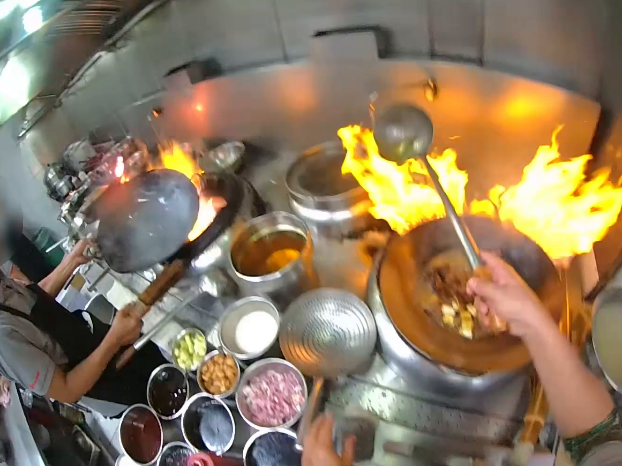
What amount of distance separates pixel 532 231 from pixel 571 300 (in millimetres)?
270

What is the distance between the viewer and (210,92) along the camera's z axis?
171.3 cm

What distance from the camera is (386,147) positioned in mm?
641

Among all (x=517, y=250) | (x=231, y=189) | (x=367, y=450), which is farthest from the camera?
(x=231, y=189)

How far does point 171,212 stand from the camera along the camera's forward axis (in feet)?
3.413

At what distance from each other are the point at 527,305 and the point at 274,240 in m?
0.684

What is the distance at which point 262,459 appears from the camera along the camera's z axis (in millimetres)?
489

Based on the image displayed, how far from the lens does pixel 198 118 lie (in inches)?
70.33

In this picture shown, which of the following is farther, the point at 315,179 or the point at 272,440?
the point at 315,179

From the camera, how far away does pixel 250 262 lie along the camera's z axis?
84.4 centimetres

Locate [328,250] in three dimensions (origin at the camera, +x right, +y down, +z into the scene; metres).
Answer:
(0.060, 0.060, 0.996)

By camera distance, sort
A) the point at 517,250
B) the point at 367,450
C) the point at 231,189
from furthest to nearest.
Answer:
the point at 231,189
the point at 517,250
the point at 367,450

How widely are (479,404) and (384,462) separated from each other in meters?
0.272

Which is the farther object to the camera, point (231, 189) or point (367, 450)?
point (231, 189)

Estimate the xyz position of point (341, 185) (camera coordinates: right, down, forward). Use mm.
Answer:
(121, -193, 1156)

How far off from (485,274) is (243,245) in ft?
2.096

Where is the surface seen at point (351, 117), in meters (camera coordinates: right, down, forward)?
(0.294, -0.911, 2.117)

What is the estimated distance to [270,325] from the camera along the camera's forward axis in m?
0.718

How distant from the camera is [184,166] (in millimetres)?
1769

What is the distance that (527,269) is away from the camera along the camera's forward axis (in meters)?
0.542

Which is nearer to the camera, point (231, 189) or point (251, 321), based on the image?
point (251, 321)

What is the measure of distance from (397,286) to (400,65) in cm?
200.2

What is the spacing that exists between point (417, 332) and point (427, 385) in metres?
0.159
